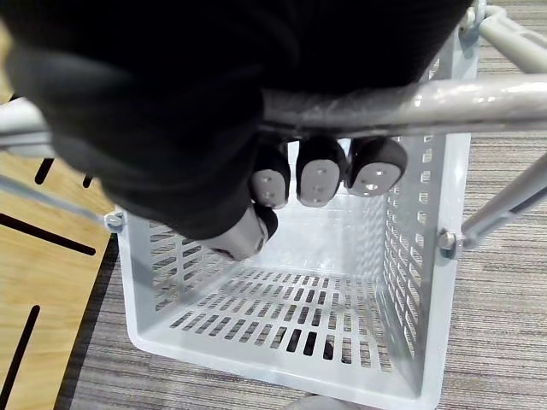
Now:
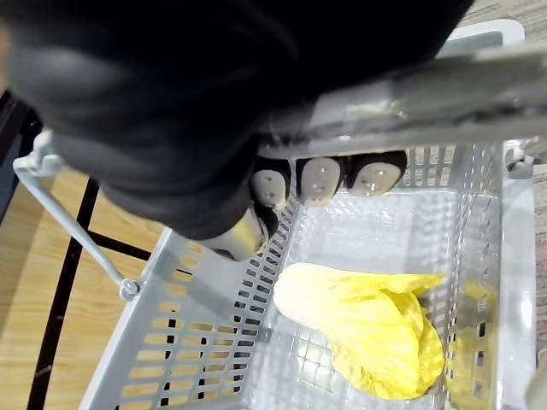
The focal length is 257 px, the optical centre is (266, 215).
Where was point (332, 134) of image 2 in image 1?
moved
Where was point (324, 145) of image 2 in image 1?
moved
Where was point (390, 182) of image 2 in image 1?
on the gripper
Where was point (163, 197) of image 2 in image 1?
on the gripper
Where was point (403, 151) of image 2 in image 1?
on the gripper
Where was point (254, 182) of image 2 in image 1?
on the gripper
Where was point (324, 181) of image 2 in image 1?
on the gripper
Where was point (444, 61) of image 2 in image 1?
on the gripper
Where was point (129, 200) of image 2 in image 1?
on the gripper
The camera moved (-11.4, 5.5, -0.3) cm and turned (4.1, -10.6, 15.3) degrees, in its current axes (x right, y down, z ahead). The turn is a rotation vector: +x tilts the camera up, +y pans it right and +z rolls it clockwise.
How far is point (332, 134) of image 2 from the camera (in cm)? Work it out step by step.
Same point in image 1: it moved, so can't triangulate
Depth ≈ 6.3 cm
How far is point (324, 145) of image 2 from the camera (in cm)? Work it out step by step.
Same point in image 1: it moved, so can't triangulate
Depth ≈ 6.7 cm
